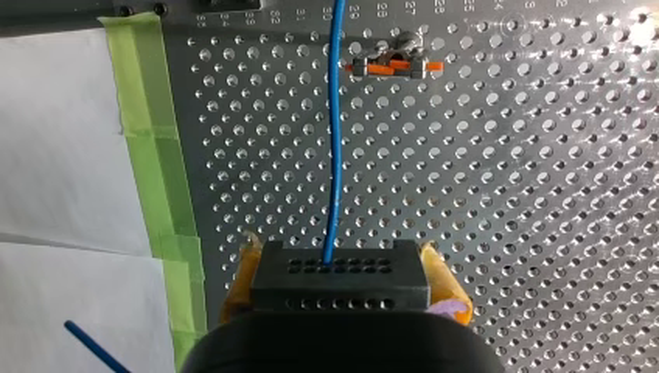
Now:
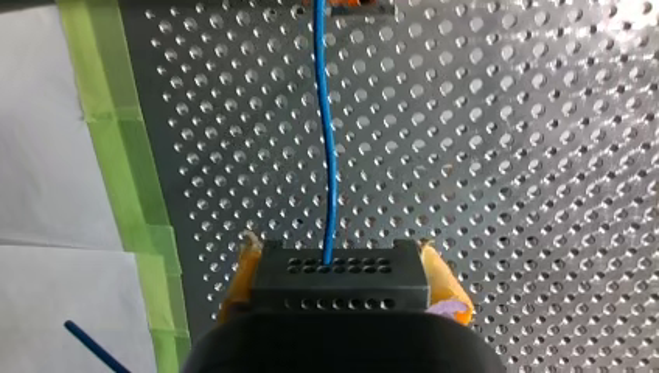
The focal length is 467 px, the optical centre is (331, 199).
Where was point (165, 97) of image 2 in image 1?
[201, 119]
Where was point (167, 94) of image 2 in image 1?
[203, 116]
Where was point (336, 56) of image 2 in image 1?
[362, 93]
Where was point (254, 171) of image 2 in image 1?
[278, 191]
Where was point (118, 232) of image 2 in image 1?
[148, 239]
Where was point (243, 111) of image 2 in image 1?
[272, 136]
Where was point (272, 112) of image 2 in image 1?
[299, 138]
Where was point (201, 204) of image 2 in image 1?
[227, 218]
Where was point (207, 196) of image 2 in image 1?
[234, 211]
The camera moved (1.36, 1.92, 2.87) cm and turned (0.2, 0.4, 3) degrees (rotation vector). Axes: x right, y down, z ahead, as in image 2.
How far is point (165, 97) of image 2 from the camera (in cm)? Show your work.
Match in image 1: (201, 119)
Lens distortion: small
Without the rotation = (201, 119) rotated by (-0.2, -0.4, -3) degrees = (194, 128)
Shift in y = 128 - 97 = 31 px
Pixels from centre = 128 - 199 = -71 px
Depth = (focal length × move down - pixels from centre × move ahead) / shift = (467 × 1.92 - (-71) × 2.87) / 31 = (896.64 - (-203.77)) / 31 = 1100.41 / 31 = 35.5 cm
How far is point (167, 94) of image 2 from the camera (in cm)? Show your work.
Match in image 1: (203, 116)
Lens distortion: small
Without the rotation = (203, 116) rotated by (-0.2, -0.4, -3) degrees = (195, 124)
Shift in y = 124 - 94 = 30 px
Pixels from centre = 124 - 199 = -75 px
Depth = (focal length × move down - pixels from centre × move ahead) / shift = (467 × 1.92 - (-75) × 2.87) / 30 = (896.64 - (-215.25)) / 30 = 1111.89 / 30 = 37.1 cm
